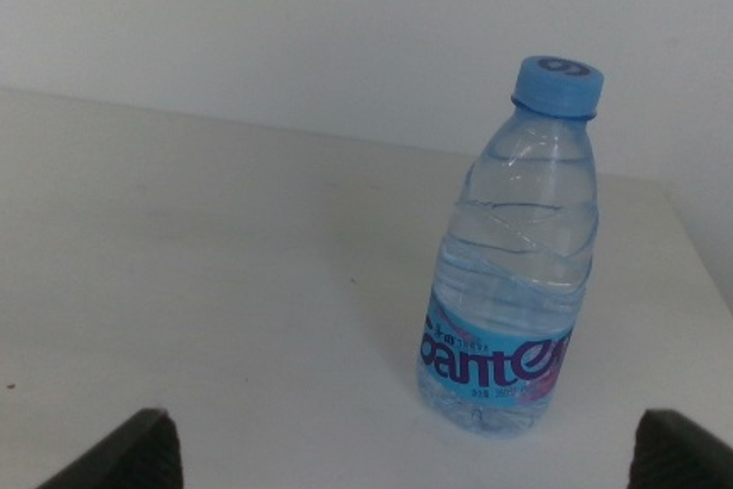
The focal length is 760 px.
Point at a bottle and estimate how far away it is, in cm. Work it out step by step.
Pixel: (514, 253)
Opposite edges: (448, 227), (589, 263)
Size in the image = √((589 − 448)² + (263 − 227)²) = 146 px
True size ≈ 5.9 cm
Distance = focal length × true size ÷ size in the image = 760 × 5.9 ÷ 146 = 30.7 cm
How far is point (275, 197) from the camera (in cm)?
53.0
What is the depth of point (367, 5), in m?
0.578
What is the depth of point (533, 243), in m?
0.297
